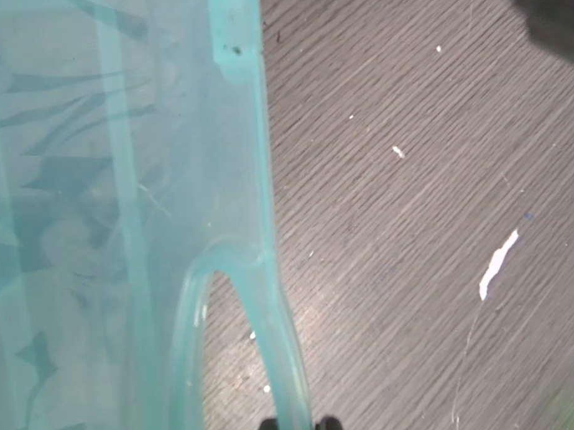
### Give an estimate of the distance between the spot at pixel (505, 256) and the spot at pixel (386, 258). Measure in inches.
Approximately 2.6 in

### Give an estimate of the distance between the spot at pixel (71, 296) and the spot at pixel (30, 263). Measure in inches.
Approximately 0.6 in

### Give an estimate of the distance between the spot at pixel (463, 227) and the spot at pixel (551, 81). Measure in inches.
Approximately 3.1 in

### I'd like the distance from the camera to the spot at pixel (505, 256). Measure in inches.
Approximately 7.6 in

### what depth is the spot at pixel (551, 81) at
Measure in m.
Approximately 0.193 m

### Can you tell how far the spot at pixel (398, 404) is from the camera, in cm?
Approximately 17.6 cm

